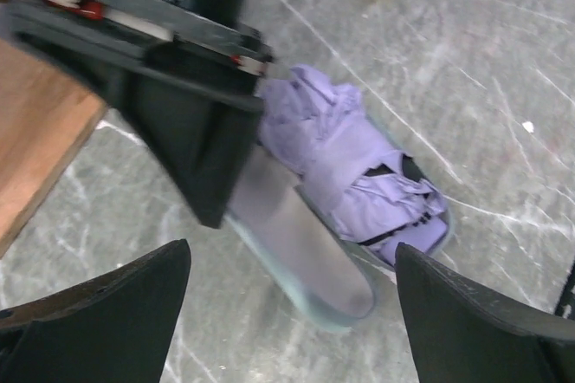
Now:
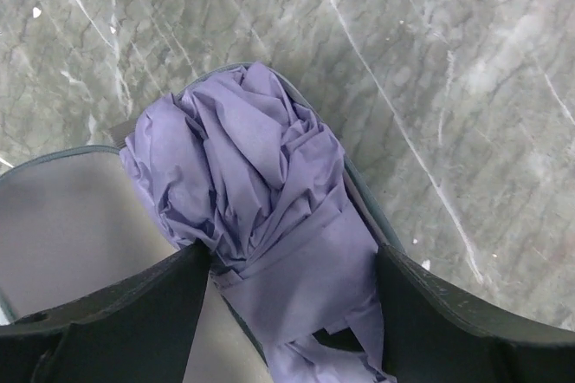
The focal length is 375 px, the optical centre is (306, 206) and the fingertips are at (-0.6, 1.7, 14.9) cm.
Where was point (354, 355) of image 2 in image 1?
[389, 176]
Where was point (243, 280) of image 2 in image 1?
[312, 163]
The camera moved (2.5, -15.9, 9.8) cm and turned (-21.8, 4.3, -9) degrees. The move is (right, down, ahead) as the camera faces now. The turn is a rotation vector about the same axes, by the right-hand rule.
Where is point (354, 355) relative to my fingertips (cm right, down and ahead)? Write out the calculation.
Match in image 1: (389, 176)
Lens distortion: small
Without the rotation = (389, 176) rotated by (21.8, -4.3, 9) degrees = (383, 36)
Shift in y = 36 − 355 = -319 px
Pixels from centre = 36 − 206 = -170 px
Depth = (focal length × move down − pixels from centre × move ahead) / shift = (375 × (-15.9) − (-170) × 9.8) / (-319) = (-5962.5 − (-1666)) / (-319) = -4296.5 / (-319) = 13.5 cm
Right of the camera = (x − centre x) × depth / focal length = (354 − 306) × 13.5 / 375 = 1.7 cm
Down from the camera = (y − centre y) × depth / focal length = (355 − 206) × 13.5 / 375 = 5.4 cm
Offset = (right, down, depth) − fingertips = (1.7, 5.4, 13.5) − (-0.6, 1.7, 14.9) = (2.3, 3.7, -1.4) cm
If I closed now, would that point be between the fingertips? maybe
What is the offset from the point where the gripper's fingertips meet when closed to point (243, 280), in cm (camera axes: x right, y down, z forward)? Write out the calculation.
Match in image 1: (312, 163)
Lens distortion: small
Without the rotation = (312, 163) rotated by (21.8, -4.3, 9) degrees = (302, 4)
Shift in y = 4 − 280 = -276 px
Pixels from centre = 4 − 206 = -202 px
Depth = (focal length × move down − pixels from centre × move ahead) / shift = (375 × (-15.9) − (-202) × 9.8) / (-276) = (-5962.5 − (-1979.6)) / (-276) = -3982.9 / (-276) = 14.4 cm
Right of the camera = (x − centre x) × depth / focal length = (243 − 306) × 14.4 / 375 = -2.4 cm
Down from the camera = (y − centre y) × depth / focal length = (280 − 206) × 14.4 / 375 = 2.8 cm
Offset = (right, down, depth) − fingertips = (-2.4, 2.8, 14.4) − (-0.6, 1.7, 14.9) = (-1.8, 1.1, -0.5) cm
If I closed now, would that point be between the fingertips? yes
